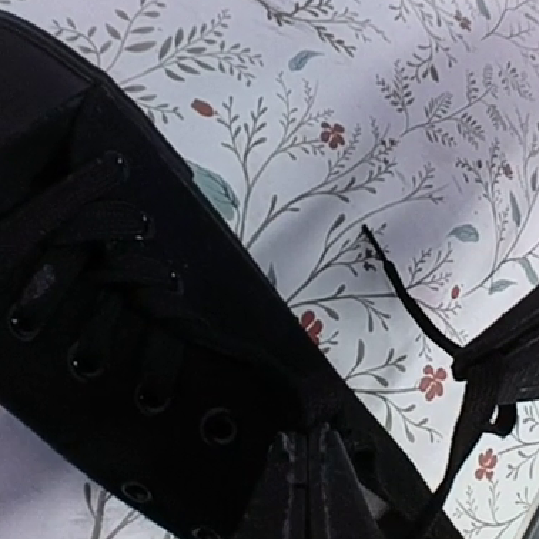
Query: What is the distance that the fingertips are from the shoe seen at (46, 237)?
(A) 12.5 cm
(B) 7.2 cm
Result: (B)
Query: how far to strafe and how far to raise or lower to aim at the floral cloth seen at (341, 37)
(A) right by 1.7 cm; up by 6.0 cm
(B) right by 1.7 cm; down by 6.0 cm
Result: (A)
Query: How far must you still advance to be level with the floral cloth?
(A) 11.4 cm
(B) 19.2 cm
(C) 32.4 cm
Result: (B)
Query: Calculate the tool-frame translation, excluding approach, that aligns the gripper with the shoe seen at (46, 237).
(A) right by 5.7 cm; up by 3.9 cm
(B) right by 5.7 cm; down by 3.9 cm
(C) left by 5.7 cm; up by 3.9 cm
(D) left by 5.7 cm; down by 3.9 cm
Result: (C)
